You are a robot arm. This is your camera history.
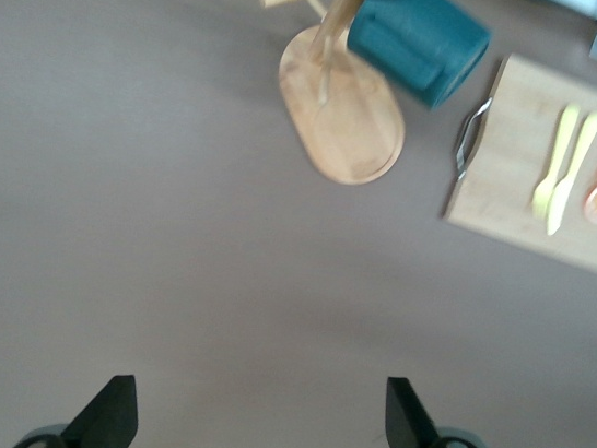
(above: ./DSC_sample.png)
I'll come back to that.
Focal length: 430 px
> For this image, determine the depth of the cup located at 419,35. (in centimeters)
The cup located at 419,35 sits about 33.8 centimeters away.
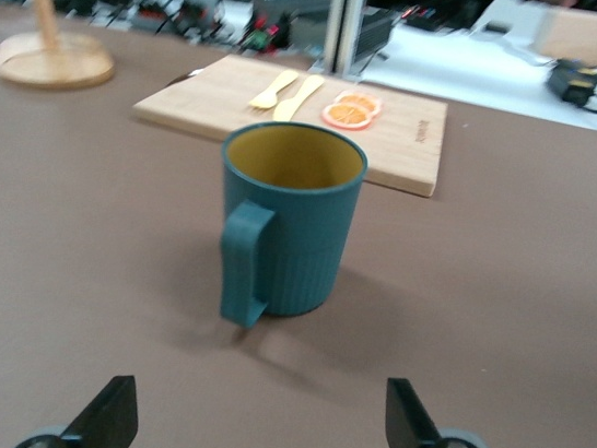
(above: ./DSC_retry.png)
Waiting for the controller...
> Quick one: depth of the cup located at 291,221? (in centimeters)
The depth is 21.8 centimeters.
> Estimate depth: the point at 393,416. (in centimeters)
The camera is 13.7 centimeters from the point at 393,416.
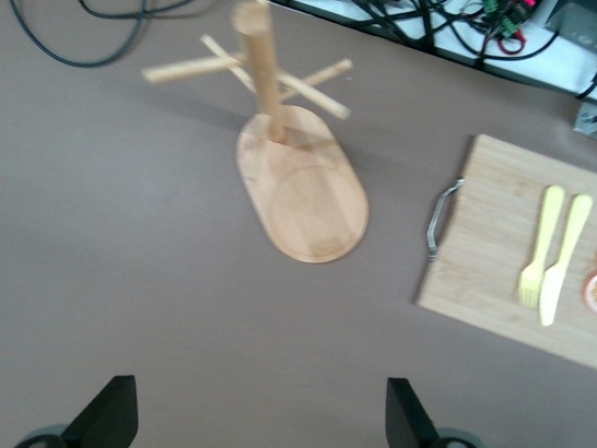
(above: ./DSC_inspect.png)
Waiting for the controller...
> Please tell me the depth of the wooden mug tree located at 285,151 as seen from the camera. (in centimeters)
The depth is 57.1 centimeters.
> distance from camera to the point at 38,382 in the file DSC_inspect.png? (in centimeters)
Estimated at 55.9 centimeters.
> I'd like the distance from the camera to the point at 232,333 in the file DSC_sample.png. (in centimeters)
It's roughly 61.3 centimeters from the lens.
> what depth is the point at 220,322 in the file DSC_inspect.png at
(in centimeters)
Maybe 56.4 centimeters.
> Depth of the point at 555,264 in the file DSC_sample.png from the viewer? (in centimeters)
Approximately 66.1 centimeters.
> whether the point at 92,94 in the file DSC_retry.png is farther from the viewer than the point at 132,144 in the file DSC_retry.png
Yes.
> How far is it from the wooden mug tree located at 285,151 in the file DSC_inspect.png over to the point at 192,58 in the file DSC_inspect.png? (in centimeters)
Just about 18.5 centimeters.
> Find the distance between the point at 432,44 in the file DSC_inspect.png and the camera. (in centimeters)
That's 59.0 centimeters.
